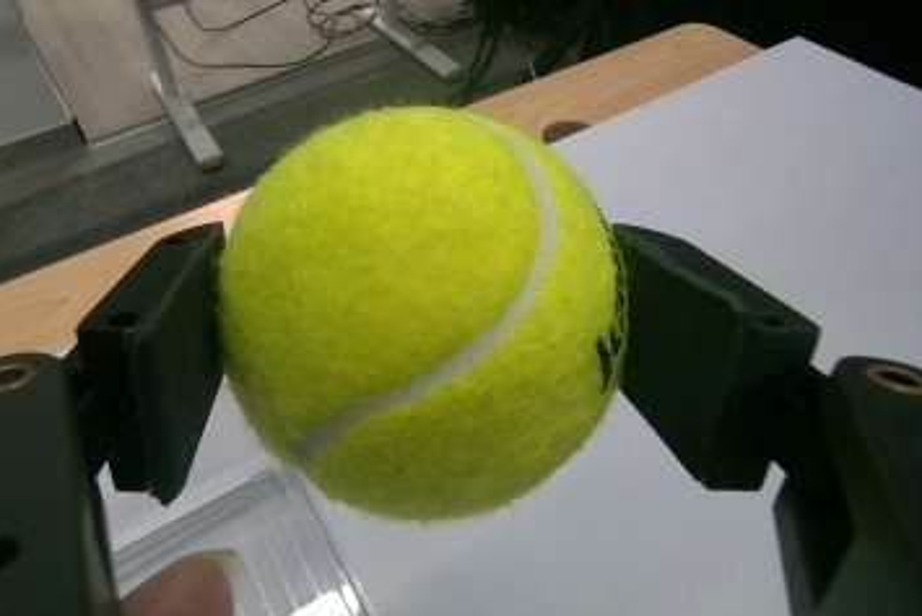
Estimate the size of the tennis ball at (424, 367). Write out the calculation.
Physical size ≈ 6.7 cm
Edges: (424, 107), (424, 521)
Size in pixels = 521 - 107 = 414 px
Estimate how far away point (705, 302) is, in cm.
8.3
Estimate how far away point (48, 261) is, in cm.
135.1
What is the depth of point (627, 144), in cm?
42.5
